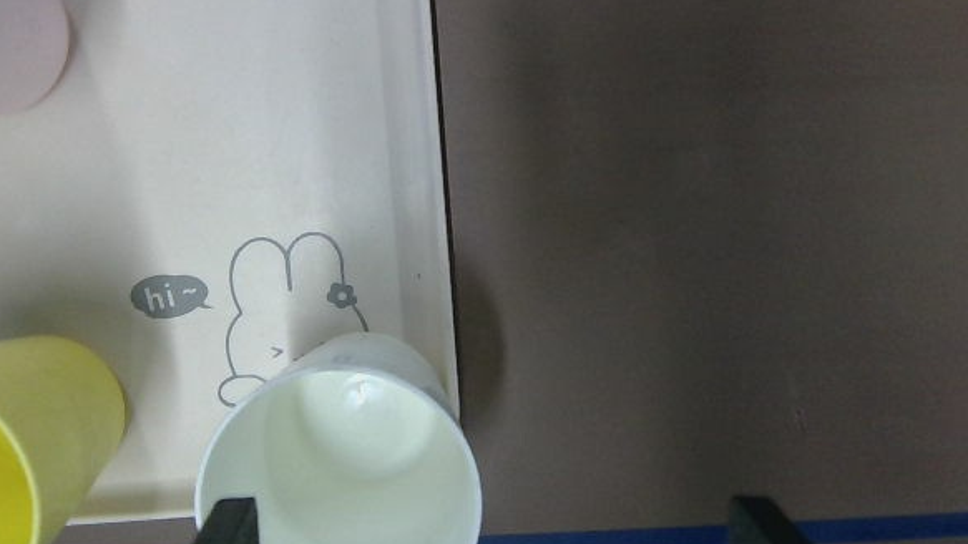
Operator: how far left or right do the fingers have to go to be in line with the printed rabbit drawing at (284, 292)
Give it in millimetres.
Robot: Left by 71 mm.
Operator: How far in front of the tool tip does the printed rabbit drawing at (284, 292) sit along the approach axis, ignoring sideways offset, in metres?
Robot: 0.128 m.
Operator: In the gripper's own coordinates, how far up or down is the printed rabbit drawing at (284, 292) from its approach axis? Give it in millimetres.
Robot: Up by 22 mm.
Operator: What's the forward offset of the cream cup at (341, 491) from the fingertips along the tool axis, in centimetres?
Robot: 11.6 cm.
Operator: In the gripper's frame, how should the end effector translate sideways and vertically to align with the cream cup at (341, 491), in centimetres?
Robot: Left by 5.0 cm and down by 4.9 cm.
